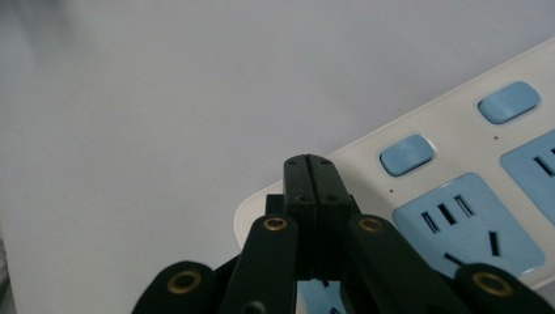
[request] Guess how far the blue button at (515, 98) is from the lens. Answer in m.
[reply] I'd say 0.104 meters.
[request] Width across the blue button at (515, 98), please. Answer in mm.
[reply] 11 millimeters, roughly.
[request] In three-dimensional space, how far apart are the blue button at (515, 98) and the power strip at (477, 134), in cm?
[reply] roughly 1.9 centimeters
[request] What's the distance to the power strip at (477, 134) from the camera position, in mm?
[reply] Close to 104 millimeters.
